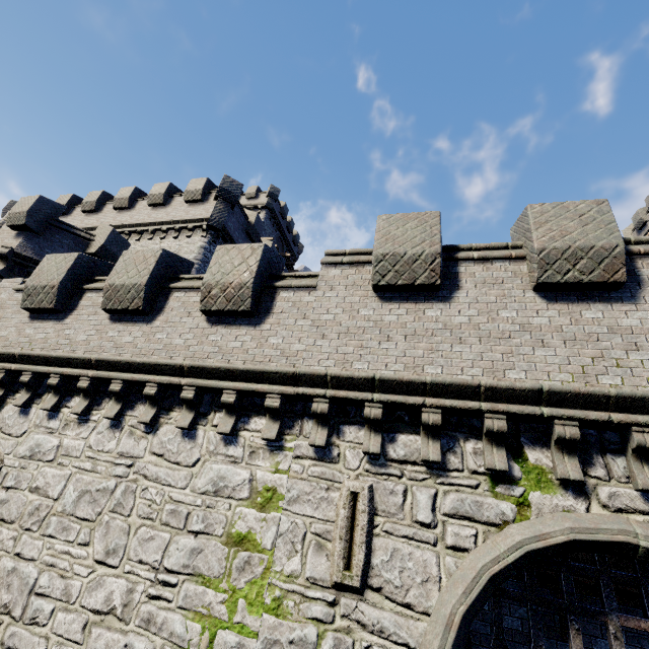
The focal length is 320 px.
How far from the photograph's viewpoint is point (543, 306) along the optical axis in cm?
594

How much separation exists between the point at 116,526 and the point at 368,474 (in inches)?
199

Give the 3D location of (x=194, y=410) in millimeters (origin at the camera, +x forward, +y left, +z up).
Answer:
(7035, 2825, -1858)

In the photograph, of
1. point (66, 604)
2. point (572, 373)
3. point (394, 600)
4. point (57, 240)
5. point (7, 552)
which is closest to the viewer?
point (394, 600)

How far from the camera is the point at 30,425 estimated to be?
26.4 ft

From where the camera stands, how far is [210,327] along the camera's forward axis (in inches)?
300

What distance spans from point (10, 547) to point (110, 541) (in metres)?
2.37

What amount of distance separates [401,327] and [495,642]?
4996 millimetres

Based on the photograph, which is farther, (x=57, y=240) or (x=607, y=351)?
(x=57, y=240)

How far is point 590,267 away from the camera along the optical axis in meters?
5.71

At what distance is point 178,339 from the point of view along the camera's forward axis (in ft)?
25.1

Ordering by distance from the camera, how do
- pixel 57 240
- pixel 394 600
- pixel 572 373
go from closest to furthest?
pixel 394 600 → pixel 572 373 → pixel 57 240

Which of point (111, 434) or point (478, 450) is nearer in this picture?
point (478, 450)

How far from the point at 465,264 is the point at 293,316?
3.82 metres

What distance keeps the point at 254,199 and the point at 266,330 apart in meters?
37.2

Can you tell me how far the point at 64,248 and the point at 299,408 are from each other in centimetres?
1755

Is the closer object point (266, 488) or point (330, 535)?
point (330, 535)

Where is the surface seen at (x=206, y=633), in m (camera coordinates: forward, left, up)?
(5.15, 1.87, -4.90)

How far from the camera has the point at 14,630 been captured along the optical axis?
5.83 m

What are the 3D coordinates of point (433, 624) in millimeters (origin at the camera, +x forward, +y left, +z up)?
(4469, -1501, -4127)

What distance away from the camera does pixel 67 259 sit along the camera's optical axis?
31.1 feet

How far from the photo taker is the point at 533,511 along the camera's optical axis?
4.92 metres

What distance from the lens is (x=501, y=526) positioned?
4.92 metres
